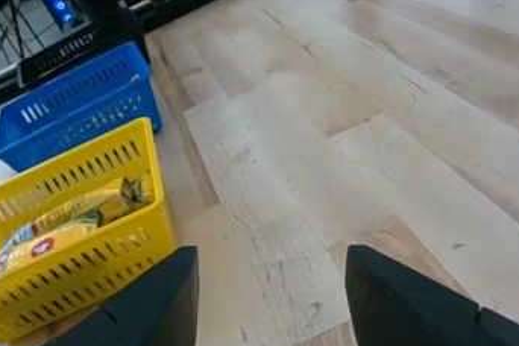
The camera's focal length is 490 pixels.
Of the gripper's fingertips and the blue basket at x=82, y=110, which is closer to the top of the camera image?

The blue basket at x=82, y=110.

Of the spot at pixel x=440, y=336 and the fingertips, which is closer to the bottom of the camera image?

The spot at pixel x=440, y=336.

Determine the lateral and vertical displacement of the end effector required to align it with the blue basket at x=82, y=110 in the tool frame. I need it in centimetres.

Left 13.6 centimetres, then down 3.2 centimetres.

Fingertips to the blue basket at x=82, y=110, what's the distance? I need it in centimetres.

34.1 centimetres.

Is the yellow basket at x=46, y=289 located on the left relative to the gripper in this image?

Yes.

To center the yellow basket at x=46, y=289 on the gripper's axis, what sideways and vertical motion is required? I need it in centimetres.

Left 11.9 centimetres, then down 10.4 centimetres.

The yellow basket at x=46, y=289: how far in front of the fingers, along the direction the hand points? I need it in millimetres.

150 millimetres.

